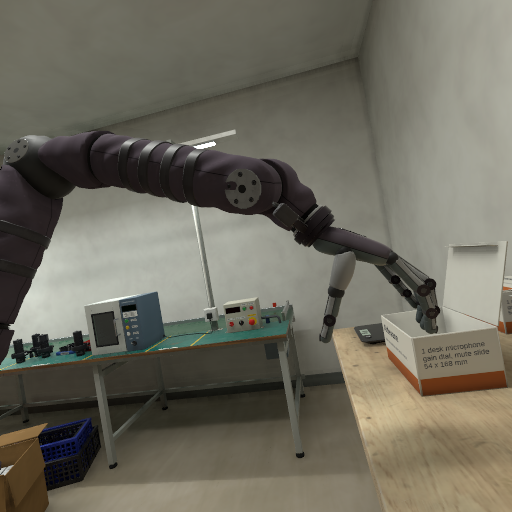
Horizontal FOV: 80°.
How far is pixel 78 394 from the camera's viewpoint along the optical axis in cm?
309.3

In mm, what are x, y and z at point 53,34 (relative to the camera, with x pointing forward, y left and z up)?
(1830, 1228, 1343)

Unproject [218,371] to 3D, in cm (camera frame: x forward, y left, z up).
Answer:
(283.6, 35.2, -108.5)

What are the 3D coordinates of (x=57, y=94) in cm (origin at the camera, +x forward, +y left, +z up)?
(238.6, 157.0, 127.7)

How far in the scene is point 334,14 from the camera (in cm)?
205.8

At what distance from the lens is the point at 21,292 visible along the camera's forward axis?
438mm

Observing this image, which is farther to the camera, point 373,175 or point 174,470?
point 373,175

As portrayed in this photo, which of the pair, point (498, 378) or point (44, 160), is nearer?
point (44, 160)

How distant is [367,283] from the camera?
2595 mm

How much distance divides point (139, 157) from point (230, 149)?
2.532 m

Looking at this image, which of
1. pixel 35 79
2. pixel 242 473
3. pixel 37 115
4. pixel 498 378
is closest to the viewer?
pixel 498 378

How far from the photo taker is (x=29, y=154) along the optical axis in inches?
17.18

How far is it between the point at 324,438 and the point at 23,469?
1679 mm

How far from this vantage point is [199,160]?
372 millimetres

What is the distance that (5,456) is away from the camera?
1714 millimetres

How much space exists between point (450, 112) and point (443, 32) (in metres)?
0.316

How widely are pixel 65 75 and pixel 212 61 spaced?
3.521 ft

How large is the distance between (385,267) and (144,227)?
9.236 ft

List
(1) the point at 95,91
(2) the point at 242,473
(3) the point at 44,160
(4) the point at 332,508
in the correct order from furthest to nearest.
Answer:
1. (1) the point at 95,91
2. (2) the point at 242,473
3. (4) the point at 332,508
4. (3) the point at 44,160

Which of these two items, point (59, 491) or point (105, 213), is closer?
point (59, 491)

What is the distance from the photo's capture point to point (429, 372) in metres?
0.542

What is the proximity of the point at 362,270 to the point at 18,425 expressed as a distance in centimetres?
358.7

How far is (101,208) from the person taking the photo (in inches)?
118.53
